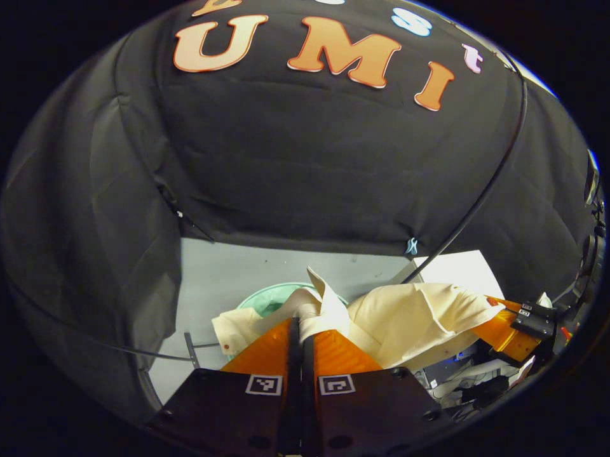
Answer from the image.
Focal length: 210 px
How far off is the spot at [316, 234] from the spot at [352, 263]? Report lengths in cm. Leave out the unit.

36.3

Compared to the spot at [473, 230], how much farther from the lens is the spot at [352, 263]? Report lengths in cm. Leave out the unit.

46.4

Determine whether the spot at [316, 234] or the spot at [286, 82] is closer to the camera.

spot at [286, 82]

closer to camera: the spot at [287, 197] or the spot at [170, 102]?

spot at [170, 102]

